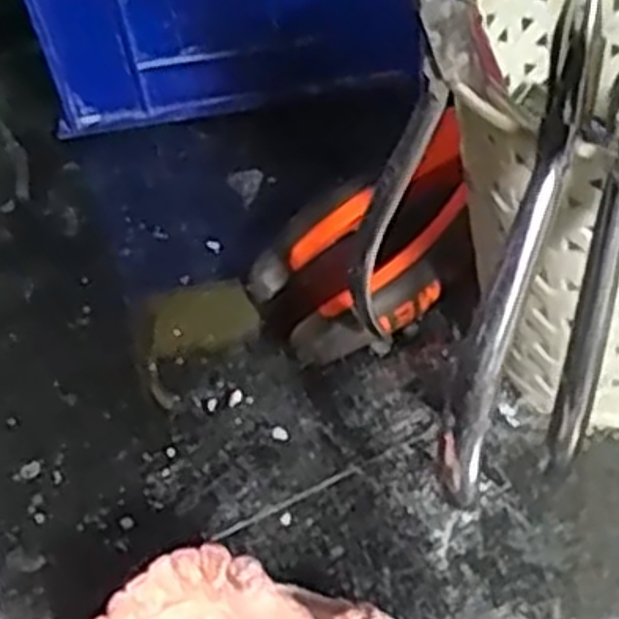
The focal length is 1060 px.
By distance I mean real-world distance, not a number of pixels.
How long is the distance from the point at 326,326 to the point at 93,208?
0.13 meters

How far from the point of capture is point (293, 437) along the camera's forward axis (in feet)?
1.06

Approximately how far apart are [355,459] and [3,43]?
0.970ft

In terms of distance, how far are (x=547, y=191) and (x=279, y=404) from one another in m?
0.13

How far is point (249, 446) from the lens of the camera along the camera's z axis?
0.32m

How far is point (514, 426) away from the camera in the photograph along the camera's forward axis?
318mm

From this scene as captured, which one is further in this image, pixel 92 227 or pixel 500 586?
pixel 92 227

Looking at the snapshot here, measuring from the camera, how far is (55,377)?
0.35 meters

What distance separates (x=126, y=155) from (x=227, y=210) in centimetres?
6.0

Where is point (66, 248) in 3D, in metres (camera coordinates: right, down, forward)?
(-0.089, -0.023, 0.395)

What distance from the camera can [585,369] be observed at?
0.805 feet

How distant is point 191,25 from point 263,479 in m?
0.19

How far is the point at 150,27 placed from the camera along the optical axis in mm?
410

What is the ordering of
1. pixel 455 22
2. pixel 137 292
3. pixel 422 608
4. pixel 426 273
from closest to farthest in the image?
pixel 455 22 < pixel 422 608 < pixel 426 273 < pixel 137 292

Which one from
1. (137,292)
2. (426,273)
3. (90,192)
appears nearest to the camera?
(426,273)

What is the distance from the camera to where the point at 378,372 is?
33.6 centimetres

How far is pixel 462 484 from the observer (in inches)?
10.19

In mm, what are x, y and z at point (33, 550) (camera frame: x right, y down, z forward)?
(-77, 67, 310)

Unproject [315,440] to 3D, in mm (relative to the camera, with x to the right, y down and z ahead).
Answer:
(2, 39, 321)

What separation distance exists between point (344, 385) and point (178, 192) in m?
0.12

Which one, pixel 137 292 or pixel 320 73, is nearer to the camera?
pixel 137 292

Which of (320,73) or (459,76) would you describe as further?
(320,73)

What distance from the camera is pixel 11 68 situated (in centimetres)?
49.9
